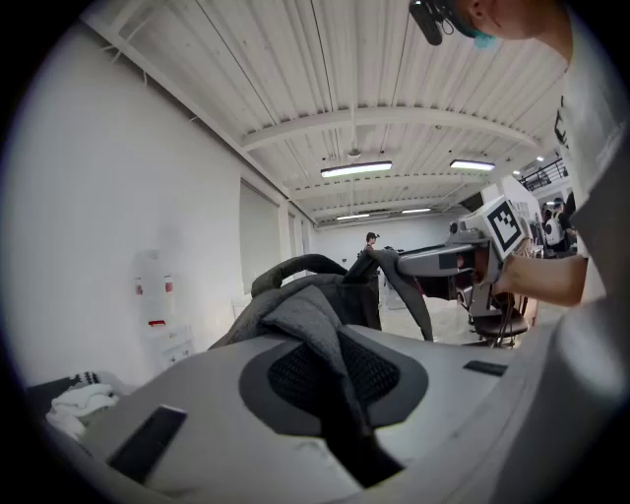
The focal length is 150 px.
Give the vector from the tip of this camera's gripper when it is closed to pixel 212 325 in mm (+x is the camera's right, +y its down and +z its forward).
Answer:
(-1077, 699, 1063)

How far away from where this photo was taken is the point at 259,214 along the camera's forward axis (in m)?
2.579

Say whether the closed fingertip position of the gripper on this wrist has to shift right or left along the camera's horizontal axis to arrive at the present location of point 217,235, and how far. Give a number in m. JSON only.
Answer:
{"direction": "left", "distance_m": 1.142}

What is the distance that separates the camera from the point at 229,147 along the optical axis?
1605 mm

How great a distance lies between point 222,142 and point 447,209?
243.47 inches

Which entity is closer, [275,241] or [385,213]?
[275,241]

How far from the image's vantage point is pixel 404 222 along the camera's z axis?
4.558 m

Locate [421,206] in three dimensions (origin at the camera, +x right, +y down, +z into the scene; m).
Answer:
(3.308, -1.408, 4.244)

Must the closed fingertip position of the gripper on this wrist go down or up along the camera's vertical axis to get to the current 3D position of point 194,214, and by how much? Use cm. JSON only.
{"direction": "up", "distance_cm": 38.5}

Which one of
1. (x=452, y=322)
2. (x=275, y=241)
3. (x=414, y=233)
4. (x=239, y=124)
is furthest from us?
(x=414, y=233)

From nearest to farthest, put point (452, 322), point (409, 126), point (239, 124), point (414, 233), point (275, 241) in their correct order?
point (239, 124) → point (409, 126) → point (452, 322) → point (275, 241) → point (414, 233)

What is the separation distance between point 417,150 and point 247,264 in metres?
3.439

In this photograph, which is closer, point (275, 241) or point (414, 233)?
point (275, 241)

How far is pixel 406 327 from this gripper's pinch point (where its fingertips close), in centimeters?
253.6

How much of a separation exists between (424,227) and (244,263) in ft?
17.404

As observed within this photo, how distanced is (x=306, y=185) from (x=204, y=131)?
2.363m

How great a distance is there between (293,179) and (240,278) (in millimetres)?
2255

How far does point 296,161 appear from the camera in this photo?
7.803 feet

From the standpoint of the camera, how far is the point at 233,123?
1330mm

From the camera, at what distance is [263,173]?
2.235m

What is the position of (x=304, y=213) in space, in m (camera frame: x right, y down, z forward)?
(-0.496, -1.093, 4.421)

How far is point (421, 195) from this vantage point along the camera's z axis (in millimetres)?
3892

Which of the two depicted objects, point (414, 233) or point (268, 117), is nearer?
point (268, 117)

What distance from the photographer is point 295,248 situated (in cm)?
424.5

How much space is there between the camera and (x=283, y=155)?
7.051 ft

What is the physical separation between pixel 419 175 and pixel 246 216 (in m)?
3.775

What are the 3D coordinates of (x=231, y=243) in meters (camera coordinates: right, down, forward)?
(-1.087, -0.065, 1.651)
